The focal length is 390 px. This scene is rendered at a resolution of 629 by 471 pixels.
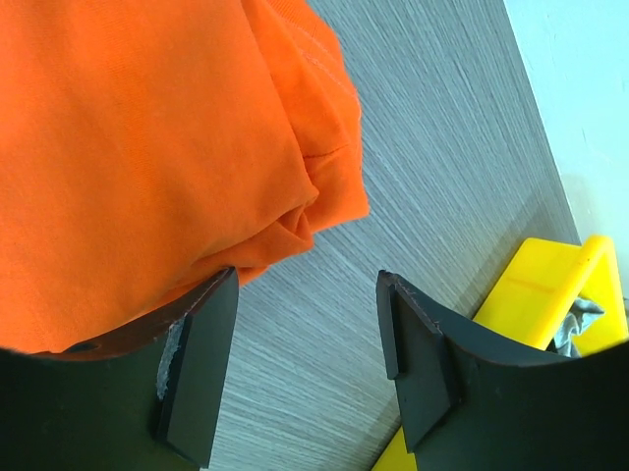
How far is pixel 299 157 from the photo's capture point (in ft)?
0.492

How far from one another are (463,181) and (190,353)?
237mm

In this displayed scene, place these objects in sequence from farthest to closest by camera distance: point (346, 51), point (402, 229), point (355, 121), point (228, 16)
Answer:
point (402, 229)
point (346, 51)
point (355, 121)
point (228, 16)

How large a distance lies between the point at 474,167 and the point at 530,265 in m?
0.107

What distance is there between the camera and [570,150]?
1.067 ft

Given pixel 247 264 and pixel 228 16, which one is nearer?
pixel 228 16

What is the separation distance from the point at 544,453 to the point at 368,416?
251 millimetres

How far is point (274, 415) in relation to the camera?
0.229 metres

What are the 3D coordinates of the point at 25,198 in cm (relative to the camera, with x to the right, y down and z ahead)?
(-7.9, -1.0, 10.4)

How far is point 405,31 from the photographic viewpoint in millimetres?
213

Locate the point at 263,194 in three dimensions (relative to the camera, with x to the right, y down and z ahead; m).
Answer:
(-0.019, -0.015, 0.141)

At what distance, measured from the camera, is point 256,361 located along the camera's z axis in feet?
0.692

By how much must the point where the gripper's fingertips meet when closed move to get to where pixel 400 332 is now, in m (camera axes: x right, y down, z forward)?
(0.029, 0.013, -0.028)

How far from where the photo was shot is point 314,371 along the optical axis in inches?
9.38

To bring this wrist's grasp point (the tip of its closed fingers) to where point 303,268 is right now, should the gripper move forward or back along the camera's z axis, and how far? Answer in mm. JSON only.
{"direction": "forward", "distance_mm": 64}

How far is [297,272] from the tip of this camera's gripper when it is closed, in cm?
6.3

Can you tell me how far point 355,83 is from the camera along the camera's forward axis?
20.2cm

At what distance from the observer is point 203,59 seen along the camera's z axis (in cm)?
11.6

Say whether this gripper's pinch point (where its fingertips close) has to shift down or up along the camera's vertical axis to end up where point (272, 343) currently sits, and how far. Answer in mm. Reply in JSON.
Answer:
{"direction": "down", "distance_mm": 43}

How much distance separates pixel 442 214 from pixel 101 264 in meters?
0.220

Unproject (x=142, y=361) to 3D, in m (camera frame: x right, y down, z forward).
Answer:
(-0.031, 0.023, 0.069)

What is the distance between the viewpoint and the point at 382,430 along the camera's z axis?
29.6 cm

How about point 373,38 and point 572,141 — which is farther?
point 572,141

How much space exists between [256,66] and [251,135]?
2.4 cm

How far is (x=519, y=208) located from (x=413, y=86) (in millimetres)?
169

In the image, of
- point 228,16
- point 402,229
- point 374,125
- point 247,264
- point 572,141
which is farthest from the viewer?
point 572,141
